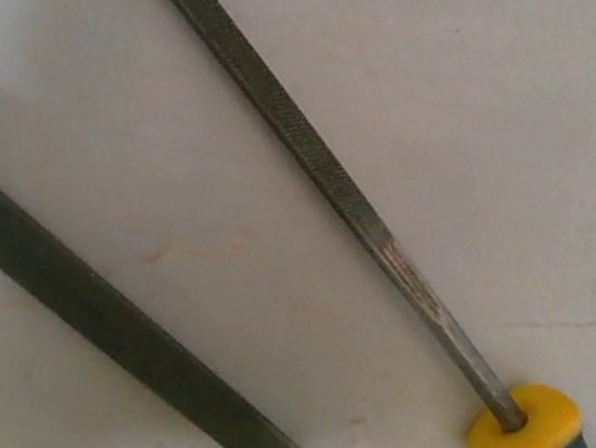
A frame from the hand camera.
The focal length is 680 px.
| shallower of point <546, 14> and point <152, 38> | point <152, 38> |
| closer one (point <456, 417>, point <114, 374>) | point <114, 374> |
| point <327, 286> depth | 10 cm |
| distance between point <30, 12> and point <546, 14> | 7 cm |
| point <30, 12> z-depth | 7 cm |
